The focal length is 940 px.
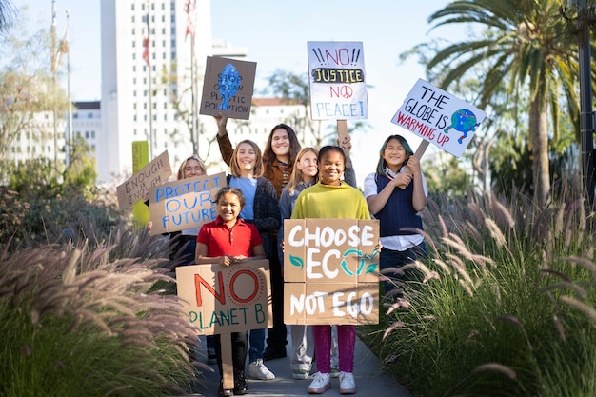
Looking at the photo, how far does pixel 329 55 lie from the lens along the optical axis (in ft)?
29.1

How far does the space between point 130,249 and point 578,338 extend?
4.13 m

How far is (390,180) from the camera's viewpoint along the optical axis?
7.79m

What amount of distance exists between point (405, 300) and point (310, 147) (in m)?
1.99

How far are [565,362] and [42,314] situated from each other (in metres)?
2.85

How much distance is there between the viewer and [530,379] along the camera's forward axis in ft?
16.6

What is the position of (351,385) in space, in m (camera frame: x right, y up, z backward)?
(0.40, -1.38, -6.91)

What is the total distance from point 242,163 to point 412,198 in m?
1.49

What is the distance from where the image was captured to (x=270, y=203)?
7938 mm

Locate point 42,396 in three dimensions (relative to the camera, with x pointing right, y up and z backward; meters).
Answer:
(-1.42, -1.10, -5.22)

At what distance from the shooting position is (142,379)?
5.62 metres

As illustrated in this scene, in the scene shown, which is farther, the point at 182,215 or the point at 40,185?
the point at 40,185

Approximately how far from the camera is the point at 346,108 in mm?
8805

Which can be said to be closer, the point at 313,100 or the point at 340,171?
the point at 340,171

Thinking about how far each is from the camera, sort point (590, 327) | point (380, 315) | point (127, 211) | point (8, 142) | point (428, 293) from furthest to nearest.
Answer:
point (8, 142) → point (127, 211) → point (380, 315) → point (428, 293) → point (590, 327)

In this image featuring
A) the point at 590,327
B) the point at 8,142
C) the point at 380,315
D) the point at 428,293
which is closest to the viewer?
the point at 590,327

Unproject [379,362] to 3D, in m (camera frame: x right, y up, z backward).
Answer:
(0.68, -1.36, -7.79)

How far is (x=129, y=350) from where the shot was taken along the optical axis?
5789 millimetres

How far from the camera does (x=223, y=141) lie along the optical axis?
9148 mm

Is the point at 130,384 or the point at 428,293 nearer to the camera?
the point at 130,384

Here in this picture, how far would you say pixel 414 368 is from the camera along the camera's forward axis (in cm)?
666

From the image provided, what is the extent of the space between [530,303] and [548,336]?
0.39m

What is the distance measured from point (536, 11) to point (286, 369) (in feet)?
57.4
